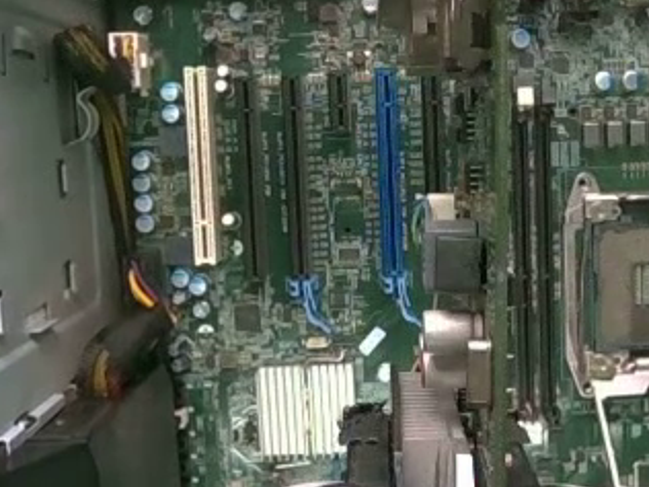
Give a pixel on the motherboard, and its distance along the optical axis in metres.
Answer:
[633,89], 0.347 metres

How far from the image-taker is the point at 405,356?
0.371 meters

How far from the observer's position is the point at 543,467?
1.220 ft

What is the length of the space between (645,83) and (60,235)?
25.4 centimetres

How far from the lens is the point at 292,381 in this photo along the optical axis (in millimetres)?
373

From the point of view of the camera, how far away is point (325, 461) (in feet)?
1.229

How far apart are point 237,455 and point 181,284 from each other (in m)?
0.083

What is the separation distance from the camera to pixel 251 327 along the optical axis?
373mm

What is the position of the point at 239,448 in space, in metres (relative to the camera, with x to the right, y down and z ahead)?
(-0.038, 0.094, 0.381)

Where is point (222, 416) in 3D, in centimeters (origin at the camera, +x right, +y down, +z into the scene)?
(-4.6, 7.9, 38.0)

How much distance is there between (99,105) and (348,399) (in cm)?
16.7

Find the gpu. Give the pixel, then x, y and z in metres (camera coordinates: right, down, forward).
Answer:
(432, 436), at (0.017, 0.031, 0.131)

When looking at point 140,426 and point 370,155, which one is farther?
point 370,155

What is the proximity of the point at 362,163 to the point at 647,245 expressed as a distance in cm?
13.5

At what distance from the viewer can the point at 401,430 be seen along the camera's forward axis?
13.3cm

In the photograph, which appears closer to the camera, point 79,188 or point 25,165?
point 25,165

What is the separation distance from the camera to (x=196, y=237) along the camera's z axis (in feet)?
1.175

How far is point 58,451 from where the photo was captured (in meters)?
0.258

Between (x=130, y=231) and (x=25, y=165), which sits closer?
(x=25, y=165)
